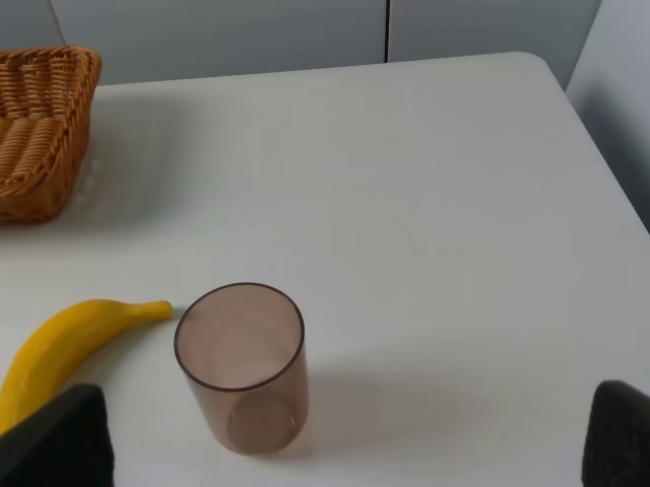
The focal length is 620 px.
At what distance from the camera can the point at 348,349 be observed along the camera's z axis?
436 millimetres

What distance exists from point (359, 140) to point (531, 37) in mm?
311

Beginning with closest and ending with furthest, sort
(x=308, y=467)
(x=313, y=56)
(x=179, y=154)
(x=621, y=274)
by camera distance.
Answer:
(x=308, y=467) → (x=621, y=274) → (x=179, y=154) → (x=313, y=56)

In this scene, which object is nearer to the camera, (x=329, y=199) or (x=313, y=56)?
(x=329, y=199)

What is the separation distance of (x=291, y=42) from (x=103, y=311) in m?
0.451

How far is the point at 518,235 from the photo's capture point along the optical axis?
505mm

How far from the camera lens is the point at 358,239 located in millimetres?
505

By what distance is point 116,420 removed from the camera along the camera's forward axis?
1.326 ft

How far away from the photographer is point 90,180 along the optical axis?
560 millimetres

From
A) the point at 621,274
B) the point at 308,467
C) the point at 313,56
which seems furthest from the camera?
the point at 313,56

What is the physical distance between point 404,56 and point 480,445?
521 millimetres

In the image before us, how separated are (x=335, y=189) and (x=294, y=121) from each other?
105 millimetres

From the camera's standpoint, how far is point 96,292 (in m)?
0.476

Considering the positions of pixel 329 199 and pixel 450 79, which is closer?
pixel 329 199

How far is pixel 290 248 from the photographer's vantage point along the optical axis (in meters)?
0.501

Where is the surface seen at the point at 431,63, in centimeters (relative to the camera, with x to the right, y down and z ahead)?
(11.2, -19.7, 67.1)

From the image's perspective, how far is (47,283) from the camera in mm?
483

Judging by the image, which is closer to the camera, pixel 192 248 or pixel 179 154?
pixel 192 248

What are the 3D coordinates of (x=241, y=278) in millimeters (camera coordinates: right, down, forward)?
(-67, 26, 482)

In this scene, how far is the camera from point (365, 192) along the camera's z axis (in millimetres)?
543

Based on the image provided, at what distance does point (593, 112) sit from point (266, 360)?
21.61 inches

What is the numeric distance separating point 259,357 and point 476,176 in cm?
26.7

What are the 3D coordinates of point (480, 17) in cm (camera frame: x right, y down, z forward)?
(18.1, -26.9, 73.6)
